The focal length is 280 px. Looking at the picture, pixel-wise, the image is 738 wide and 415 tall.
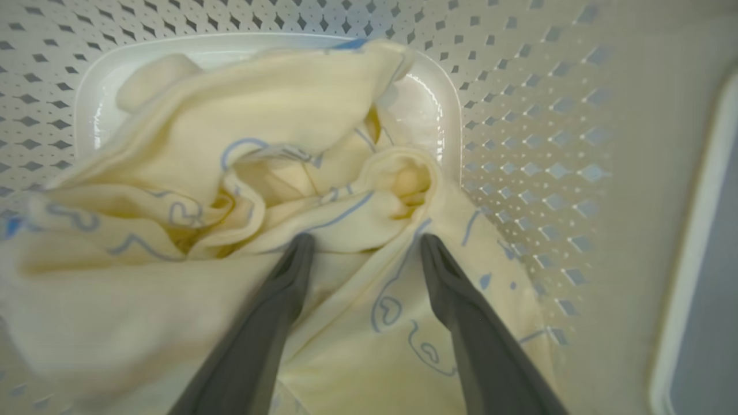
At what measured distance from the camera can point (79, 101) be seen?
0.16 m

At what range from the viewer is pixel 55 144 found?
0.16 metres

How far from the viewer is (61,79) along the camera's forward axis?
15.0 centimetres

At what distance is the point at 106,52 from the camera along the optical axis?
14.9cm

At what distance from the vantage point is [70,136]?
159 mm

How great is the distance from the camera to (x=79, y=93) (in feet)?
0.51

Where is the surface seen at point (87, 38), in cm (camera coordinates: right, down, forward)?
(-14.3, -8.3, 13.8)

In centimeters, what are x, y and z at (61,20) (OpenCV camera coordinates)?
(-14.4, -8.5, 12.5)

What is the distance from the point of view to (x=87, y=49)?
143mm

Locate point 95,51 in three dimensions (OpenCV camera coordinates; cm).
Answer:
(-14.6, -8.1, 14.6)

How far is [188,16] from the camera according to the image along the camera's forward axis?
0.431 ft

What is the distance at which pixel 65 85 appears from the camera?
0.497 ft
